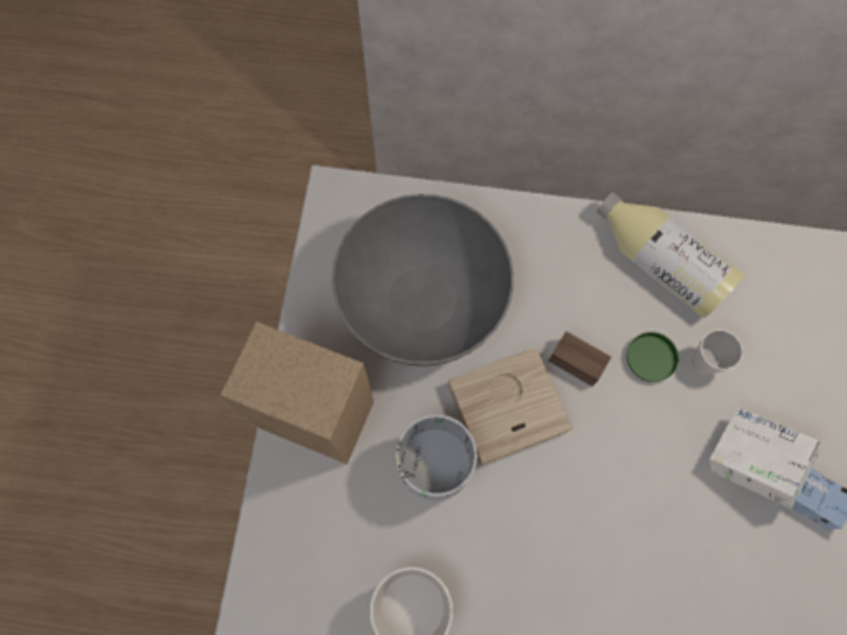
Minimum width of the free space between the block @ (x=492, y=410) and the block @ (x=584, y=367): 1.2 cm
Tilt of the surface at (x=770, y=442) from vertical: 65 deg
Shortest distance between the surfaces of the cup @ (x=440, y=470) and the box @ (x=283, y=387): 4.8 cm
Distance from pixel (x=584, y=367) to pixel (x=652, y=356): 9.2 cm
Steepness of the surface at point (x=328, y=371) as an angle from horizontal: 0 deg
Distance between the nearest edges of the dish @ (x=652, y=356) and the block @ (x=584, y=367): 2.3 cm
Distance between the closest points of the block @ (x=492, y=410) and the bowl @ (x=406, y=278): 2.3 cm
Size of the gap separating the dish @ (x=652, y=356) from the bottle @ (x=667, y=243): 4.2 cm
